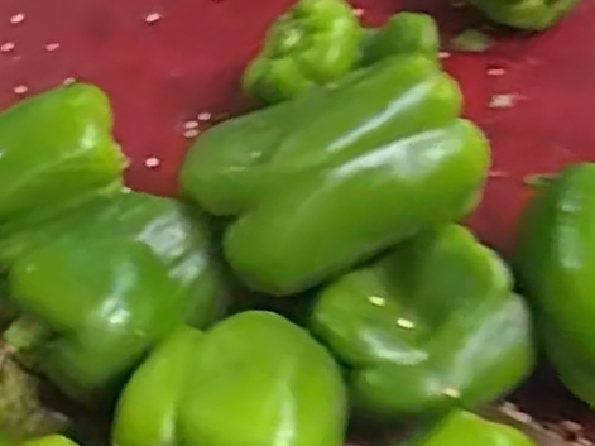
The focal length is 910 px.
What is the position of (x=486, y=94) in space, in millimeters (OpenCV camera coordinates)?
(107, -73, 518)

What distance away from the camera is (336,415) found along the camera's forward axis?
1.061ft

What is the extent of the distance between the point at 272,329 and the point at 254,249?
5.2 cm

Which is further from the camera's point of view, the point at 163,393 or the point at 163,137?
the point at 163,137

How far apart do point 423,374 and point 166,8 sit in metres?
0.310

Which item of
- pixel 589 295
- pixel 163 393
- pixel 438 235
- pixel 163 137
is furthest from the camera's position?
pixel 163 137

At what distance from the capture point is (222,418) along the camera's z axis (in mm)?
297

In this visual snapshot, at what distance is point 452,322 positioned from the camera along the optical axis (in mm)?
362

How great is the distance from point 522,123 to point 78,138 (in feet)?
0.846

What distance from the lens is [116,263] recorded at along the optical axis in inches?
13.84

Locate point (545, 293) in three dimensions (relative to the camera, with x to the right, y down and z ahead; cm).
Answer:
(9.8, 2.8, 36.3)

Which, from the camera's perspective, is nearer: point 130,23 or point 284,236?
point 284,236

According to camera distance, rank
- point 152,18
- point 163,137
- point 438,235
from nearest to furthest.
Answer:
1. point 438,235
2. point 163,137
3. point 152,18

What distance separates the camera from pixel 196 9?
0.558m

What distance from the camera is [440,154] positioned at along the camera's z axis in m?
0.379

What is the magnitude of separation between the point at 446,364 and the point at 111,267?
5.33 inches

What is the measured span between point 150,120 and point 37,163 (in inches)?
4.16

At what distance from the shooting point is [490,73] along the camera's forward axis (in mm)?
530

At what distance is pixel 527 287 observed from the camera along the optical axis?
0.368 metres

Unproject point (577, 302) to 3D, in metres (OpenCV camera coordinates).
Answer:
(0.108, 0.031, 0.354)

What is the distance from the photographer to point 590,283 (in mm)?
351

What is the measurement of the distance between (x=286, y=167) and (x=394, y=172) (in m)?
0.047

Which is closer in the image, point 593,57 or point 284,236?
point 284,236
